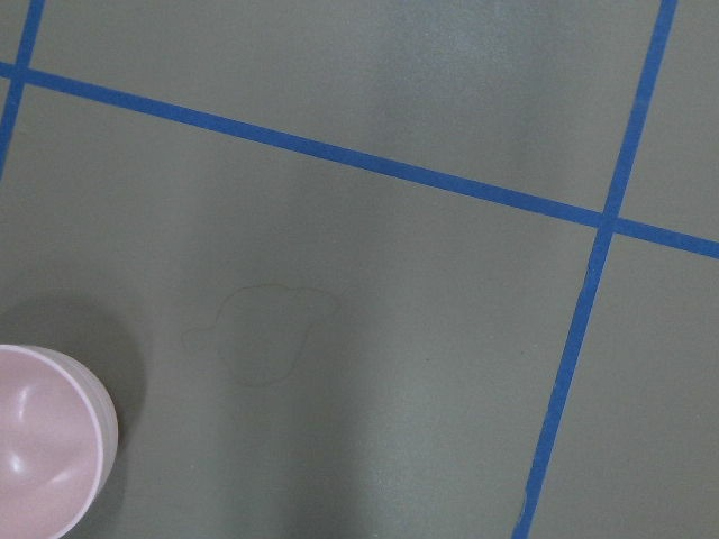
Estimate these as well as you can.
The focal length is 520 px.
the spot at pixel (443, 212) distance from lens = 33.5 cm.
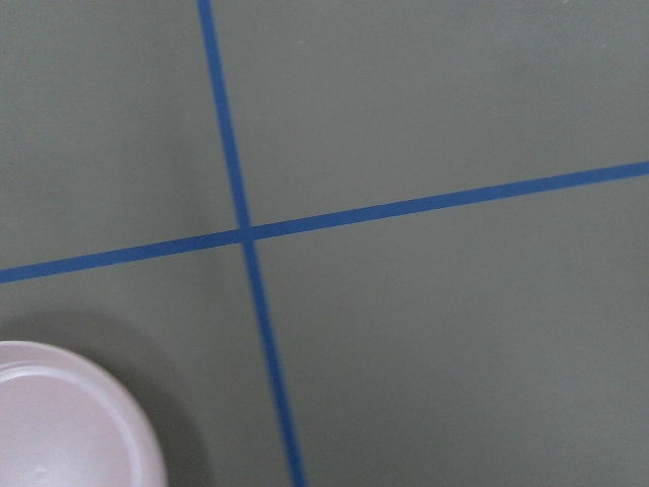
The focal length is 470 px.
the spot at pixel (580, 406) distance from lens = 33.2 cm.
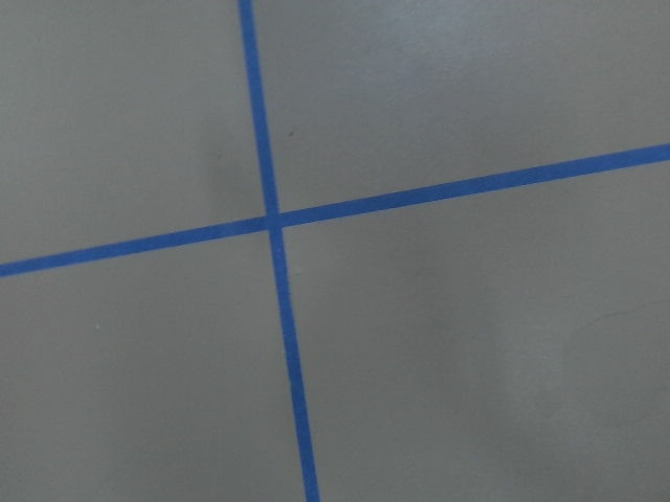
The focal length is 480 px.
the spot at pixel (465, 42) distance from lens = 30.9 cm.
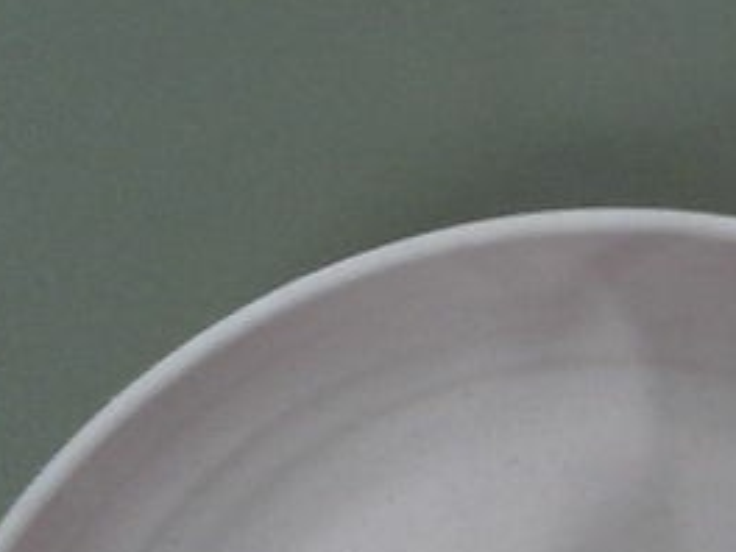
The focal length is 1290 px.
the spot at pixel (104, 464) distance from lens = 18.0 cm.
